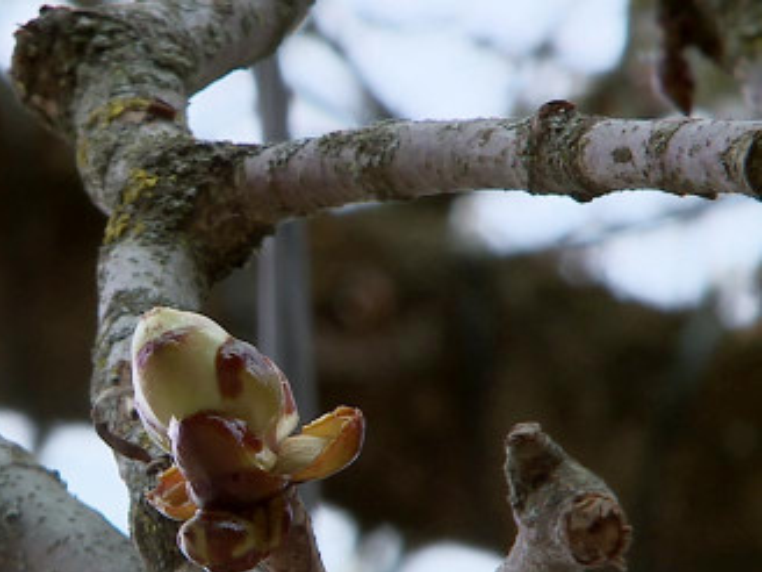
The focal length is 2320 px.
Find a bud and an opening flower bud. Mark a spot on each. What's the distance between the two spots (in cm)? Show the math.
Bud: at (228, 438), depth ~ 26.5 cm
Opening flower bud: at (205, 377), depth ~ 26.6 cm
Offset across the image ~ 0.7 cm
Depth offset = 26.6 - 26.5 = 0.1 cm
Distance = sqrt(offset across the image**2 + depth offset**2) = sqrt(0.7**2 + 0.1**2) = 0.7 cm
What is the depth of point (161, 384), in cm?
26.6
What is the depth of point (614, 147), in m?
0.28
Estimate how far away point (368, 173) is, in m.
0.33
